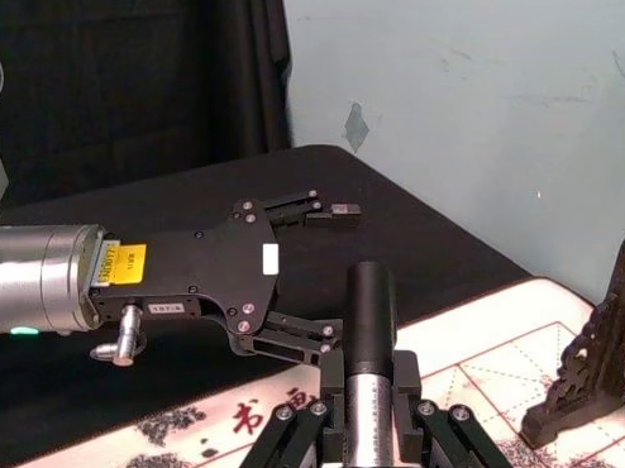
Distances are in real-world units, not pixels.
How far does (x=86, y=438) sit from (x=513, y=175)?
1.309 ft

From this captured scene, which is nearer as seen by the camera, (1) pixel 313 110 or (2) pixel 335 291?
(2) pixel 335 291

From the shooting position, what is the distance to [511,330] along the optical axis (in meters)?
0.386

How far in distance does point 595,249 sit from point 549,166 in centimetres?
7.8

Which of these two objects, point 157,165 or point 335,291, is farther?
point 157,165

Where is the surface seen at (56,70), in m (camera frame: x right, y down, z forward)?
(-0.386, -0.248, 0.762)

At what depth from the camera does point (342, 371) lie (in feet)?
0.514

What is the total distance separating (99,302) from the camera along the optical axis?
272 millimetres

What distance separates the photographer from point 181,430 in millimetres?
340

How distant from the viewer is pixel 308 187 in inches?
25.00

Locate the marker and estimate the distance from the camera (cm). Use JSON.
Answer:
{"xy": [368, 310], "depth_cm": 16.7}

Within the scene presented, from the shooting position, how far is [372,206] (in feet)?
1.901

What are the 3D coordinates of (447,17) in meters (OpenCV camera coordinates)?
(0.133, -0.214, 0.472)

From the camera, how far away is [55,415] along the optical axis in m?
0.361

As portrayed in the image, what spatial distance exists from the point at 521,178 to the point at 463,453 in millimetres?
362

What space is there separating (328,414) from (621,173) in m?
0.318

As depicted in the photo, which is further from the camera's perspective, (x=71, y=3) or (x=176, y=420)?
(x=71, y=3)

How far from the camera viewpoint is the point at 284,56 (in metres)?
0.834
